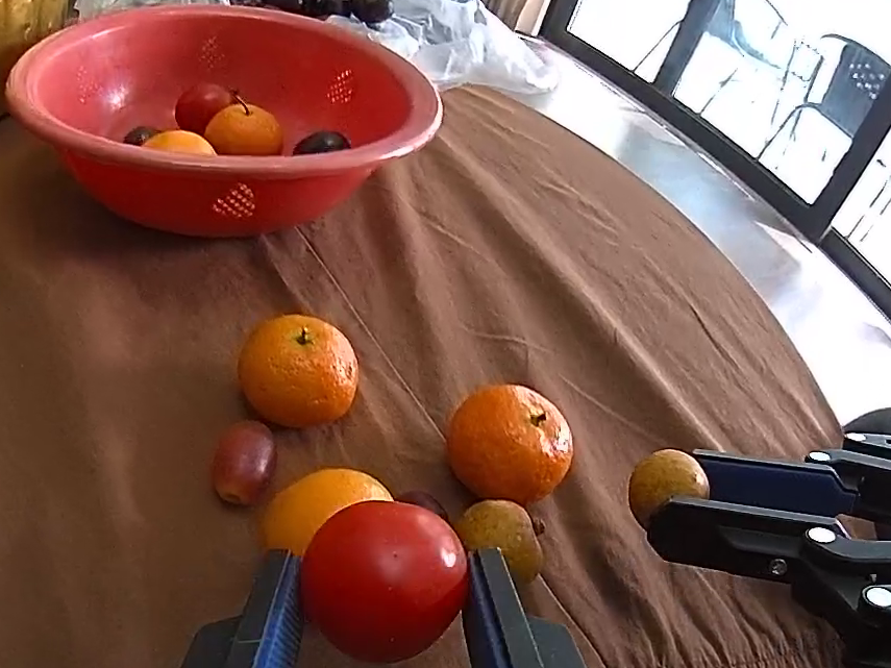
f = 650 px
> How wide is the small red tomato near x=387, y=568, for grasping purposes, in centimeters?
3.0 cm
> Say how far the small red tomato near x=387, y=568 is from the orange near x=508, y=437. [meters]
0.092 m
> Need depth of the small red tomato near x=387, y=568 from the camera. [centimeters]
10.7 cm
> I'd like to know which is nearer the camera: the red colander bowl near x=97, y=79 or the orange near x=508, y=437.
the orange
